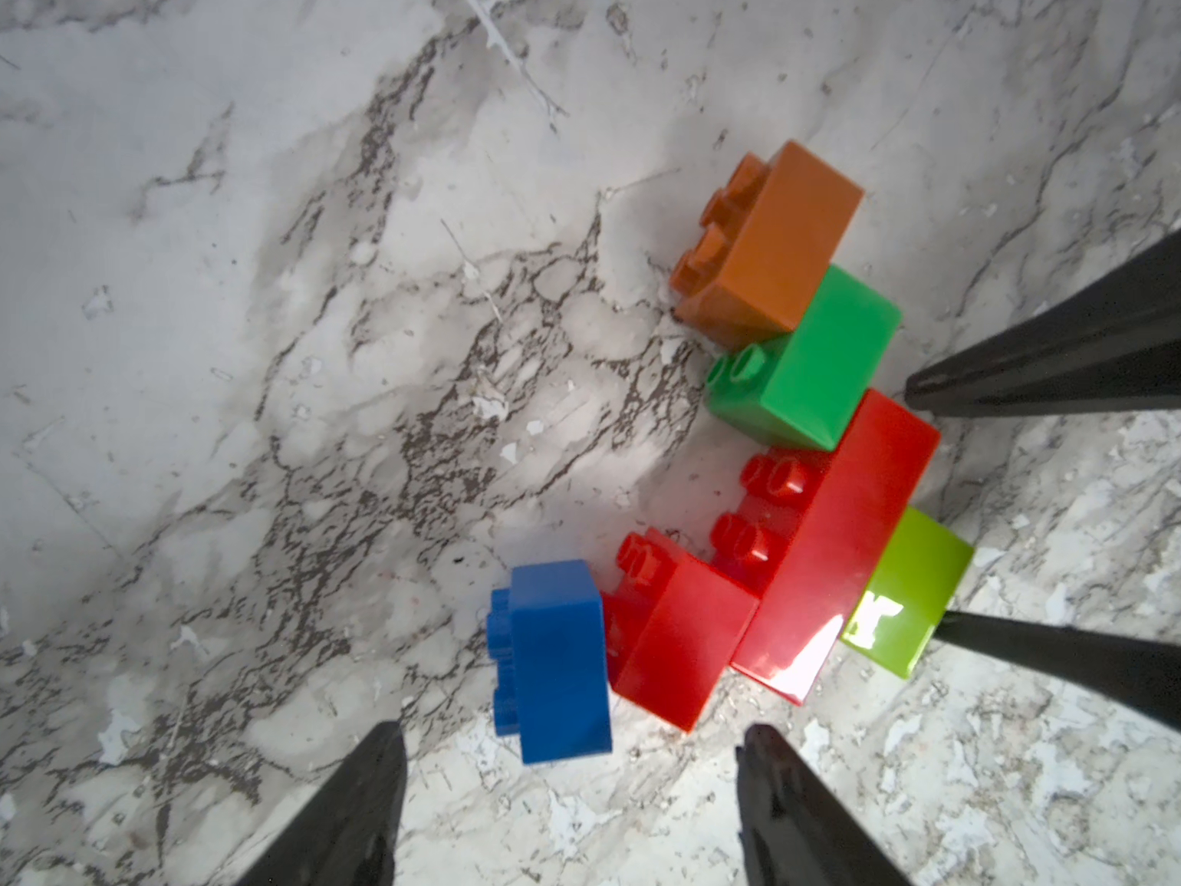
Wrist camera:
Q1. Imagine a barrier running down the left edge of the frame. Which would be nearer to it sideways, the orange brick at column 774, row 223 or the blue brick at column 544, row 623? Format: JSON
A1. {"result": "the blue brick"}

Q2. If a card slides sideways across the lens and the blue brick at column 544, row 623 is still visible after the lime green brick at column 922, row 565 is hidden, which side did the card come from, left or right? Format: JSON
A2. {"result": "right"}

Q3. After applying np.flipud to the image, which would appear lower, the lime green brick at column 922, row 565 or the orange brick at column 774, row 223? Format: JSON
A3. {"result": "the orange brick"}

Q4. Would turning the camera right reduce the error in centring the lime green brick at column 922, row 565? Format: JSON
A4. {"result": "yes"}

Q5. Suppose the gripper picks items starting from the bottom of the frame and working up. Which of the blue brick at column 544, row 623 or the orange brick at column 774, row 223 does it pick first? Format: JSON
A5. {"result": "the blue brick"}

